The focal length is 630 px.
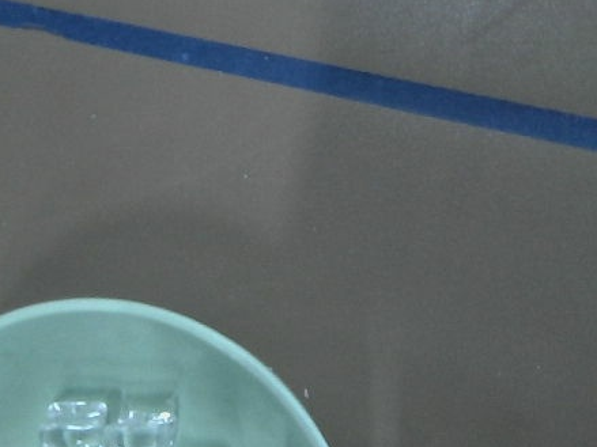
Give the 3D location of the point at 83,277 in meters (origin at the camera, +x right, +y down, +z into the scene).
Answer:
(-0.073, 0.018, 0.213)

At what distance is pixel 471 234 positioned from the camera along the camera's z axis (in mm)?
199

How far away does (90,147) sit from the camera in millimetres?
216

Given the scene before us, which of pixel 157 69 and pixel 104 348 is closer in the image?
pixel 104 348

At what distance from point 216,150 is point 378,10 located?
2.79 inches

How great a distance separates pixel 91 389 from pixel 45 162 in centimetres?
8.0

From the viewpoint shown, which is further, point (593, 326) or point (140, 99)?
point (140, 99)

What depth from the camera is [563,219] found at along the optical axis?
19.5 cm

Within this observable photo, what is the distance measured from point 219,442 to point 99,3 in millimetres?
154

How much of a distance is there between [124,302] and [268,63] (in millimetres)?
92

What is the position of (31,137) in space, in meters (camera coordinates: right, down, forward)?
(-0.093, -0.030, 0.219)

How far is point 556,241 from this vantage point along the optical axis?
19.5cm

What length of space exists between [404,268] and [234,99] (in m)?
0.08

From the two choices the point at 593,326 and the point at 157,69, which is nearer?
the point at 593,326

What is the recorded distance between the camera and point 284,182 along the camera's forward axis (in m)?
0.21

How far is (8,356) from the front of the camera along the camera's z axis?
18.4 cm

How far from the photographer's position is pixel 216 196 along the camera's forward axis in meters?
0.21

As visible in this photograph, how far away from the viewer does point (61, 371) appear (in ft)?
0.63

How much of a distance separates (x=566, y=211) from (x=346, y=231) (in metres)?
0.07

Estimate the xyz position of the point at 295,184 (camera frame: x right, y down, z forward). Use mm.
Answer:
(-1, -13, 206)

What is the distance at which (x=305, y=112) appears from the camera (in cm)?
20.7
